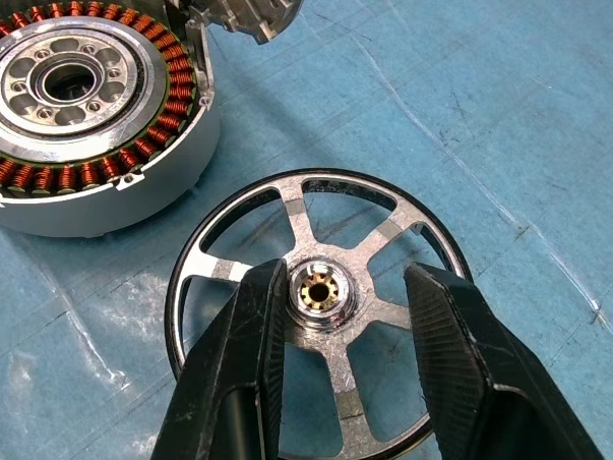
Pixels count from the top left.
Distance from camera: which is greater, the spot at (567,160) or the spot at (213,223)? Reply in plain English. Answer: It's the spot at (567,160).
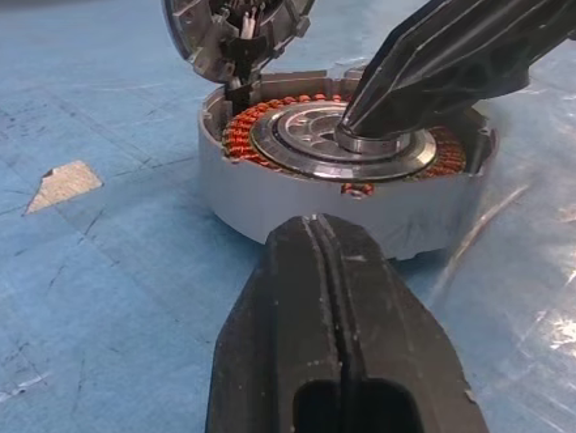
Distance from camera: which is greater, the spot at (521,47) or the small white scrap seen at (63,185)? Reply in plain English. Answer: It's the small white scrap seen at (63,185).
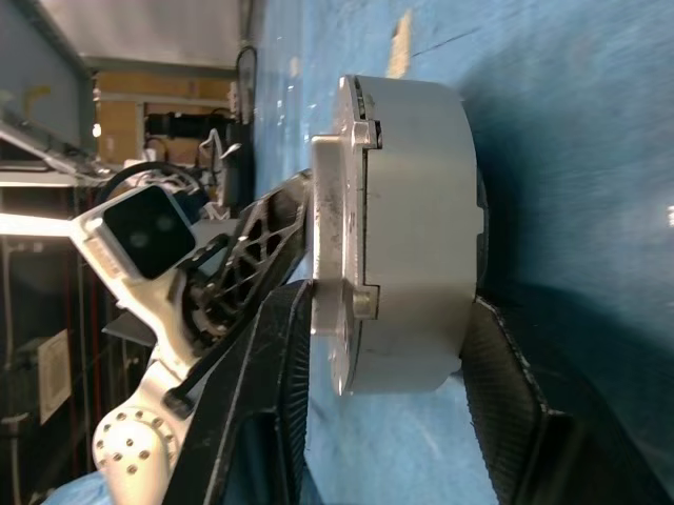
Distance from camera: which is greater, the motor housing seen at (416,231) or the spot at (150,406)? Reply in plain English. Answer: It's the spot at (150,406).
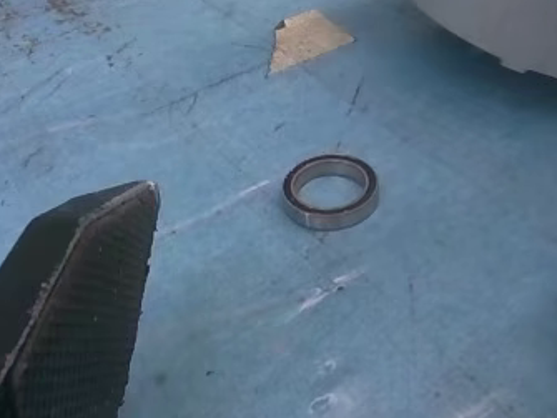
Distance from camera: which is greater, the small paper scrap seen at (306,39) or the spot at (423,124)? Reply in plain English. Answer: It's the small paper scrap seen at (306,39).
